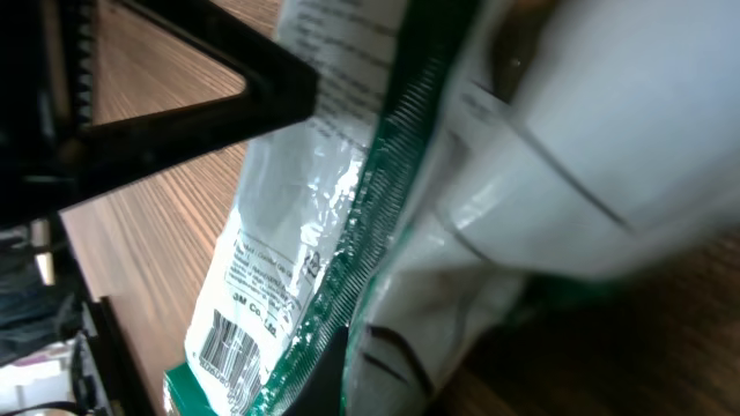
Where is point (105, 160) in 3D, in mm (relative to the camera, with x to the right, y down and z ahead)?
(-60, -11, 86)

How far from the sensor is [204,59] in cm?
17.1

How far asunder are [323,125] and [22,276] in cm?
226.1

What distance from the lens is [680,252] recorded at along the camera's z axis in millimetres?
61

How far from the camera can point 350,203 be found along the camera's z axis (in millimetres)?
102

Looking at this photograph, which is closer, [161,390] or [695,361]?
[695,361]

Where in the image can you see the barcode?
[226,340]

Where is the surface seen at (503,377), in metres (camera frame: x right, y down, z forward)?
(0.032, 0.039, 0.086)

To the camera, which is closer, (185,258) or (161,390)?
(185,258)

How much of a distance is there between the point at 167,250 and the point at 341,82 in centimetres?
19.3

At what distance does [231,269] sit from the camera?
0.152 meters

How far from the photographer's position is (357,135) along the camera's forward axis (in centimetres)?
9.9

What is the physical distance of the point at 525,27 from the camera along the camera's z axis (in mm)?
70

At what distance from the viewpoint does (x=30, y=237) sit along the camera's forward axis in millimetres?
1624

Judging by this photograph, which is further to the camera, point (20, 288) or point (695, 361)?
point (20, 288)

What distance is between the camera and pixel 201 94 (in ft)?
0.581

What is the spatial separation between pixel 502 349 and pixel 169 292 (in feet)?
0.747

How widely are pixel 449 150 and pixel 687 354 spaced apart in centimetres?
5.6

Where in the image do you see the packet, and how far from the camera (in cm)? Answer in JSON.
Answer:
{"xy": [312, 231], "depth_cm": 11.4}
